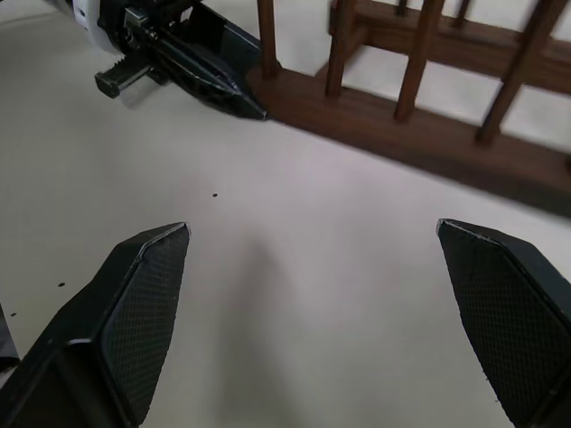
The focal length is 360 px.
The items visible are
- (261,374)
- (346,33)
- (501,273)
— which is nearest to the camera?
(501,273)

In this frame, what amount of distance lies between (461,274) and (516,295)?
0.021 m

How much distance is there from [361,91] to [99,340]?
0.188 meters

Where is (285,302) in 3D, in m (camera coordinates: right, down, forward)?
(0.000, 0.035, 0.140)

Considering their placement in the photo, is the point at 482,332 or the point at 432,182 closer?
the point at 482,332

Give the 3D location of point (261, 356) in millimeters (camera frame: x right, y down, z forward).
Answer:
(-9, 51, 128)

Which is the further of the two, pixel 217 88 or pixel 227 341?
pixel 217 88

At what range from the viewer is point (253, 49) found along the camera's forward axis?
0.710 ft

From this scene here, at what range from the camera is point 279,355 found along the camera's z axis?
0.420 feet

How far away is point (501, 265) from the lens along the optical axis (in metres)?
0.073

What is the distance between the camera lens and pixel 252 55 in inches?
8.56

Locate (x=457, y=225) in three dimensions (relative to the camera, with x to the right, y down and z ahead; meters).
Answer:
(0.044, 0.003, 0.092)

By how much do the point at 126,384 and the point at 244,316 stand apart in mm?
77

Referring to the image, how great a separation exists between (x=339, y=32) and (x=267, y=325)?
0.466 ft

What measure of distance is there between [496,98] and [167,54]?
0.551 feet

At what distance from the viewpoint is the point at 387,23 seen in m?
0.247

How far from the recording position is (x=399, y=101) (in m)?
0.183

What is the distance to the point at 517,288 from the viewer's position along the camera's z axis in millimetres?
68

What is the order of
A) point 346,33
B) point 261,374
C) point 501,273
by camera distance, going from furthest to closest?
point 346,33 > point 261,374 > point 501,273

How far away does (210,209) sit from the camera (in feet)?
0.558

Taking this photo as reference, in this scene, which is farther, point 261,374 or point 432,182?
point 432,182

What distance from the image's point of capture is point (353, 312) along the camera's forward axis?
0.441ft

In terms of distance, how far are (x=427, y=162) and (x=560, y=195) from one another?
2.32 inches
